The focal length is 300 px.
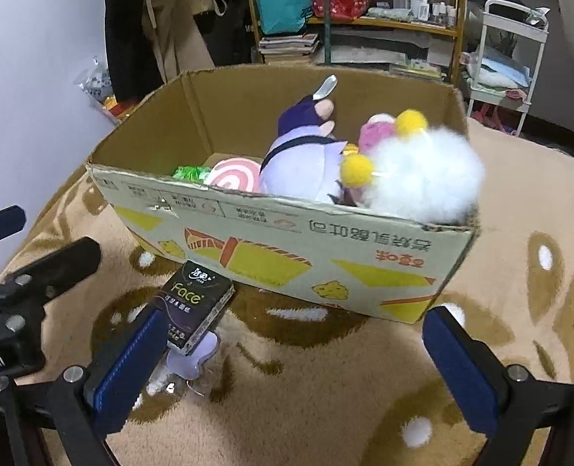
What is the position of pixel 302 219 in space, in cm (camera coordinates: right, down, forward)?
(0.7, -0.6, 13.8)

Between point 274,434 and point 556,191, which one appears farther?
point 556,191

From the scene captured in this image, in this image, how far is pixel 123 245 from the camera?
0.276 metres

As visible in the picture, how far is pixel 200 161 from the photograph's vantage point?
319mm

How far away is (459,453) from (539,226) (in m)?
0.227

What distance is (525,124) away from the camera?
96.6 cm

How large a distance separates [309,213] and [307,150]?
0.182ft

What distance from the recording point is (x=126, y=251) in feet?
0.888

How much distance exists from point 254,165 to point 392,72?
2.881 feet

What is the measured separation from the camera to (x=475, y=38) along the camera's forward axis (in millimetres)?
675

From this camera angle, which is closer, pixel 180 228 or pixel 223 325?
pixel 180 228

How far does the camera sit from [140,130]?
225mm

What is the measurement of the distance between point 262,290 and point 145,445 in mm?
156

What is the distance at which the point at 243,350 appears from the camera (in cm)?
20.7

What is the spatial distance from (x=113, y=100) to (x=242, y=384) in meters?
1.099

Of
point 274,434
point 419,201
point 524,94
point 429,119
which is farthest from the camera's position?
point 524,94

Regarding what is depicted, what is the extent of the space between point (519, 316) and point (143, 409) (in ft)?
0.986

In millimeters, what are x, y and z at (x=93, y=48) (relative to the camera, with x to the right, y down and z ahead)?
(-752, -693, 827)

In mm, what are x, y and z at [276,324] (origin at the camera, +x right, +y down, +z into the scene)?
(-8, 67, 216)

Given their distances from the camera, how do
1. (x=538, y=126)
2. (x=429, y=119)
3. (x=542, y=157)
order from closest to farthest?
(x=429, y=119), (x=542, y=157), (x=538, y=126)

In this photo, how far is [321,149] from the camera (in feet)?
0.555

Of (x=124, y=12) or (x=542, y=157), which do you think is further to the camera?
(x=124, y=12)

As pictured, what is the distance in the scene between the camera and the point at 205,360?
0.204 m
